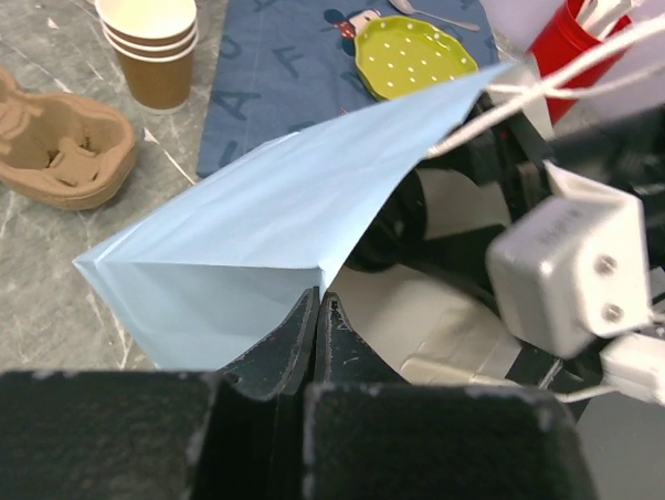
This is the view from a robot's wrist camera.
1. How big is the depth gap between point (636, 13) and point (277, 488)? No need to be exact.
56 centimeters
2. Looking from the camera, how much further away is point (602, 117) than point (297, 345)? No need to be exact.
62 centimeters
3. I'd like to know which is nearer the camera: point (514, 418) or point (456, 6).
point (514, 418)
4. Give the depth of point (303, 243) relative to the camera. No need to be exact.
16 centimeters
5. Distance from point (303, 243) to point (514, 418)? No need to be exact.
13 centimeters
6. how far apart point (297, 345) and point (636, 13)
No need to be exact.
78 centimeters
